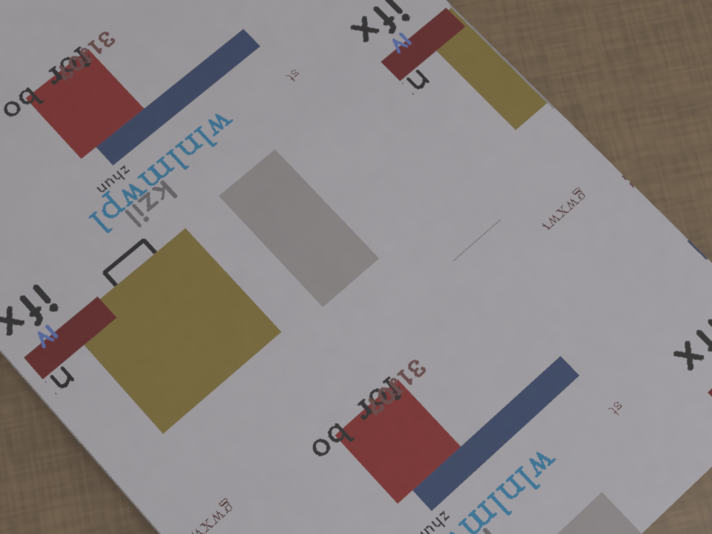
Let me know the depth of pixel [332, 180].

19.4 inches.

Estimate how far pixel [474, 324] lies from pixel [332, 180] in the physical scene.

Looks like 2.4 inches.

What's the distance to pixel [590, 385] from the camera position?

The depth is 18.8 inches.

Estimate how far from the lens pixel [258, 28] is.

Maybe 20.0 inches.

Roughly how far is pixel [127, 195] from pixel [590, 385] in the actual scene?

Approximately 5.7 inches.

